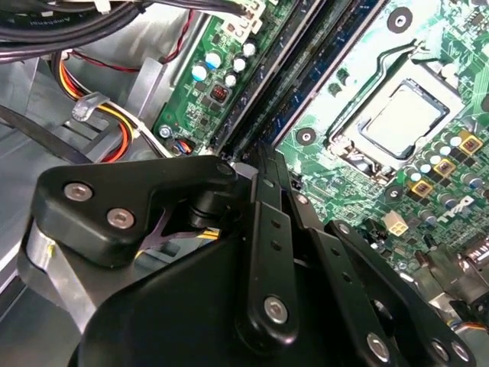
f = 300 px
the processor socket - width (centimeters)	6.7
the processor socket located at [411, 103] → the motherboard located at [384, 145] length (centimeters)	2.7
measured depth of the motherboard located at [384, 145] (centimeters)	17.9
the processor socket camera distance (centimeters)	16.6
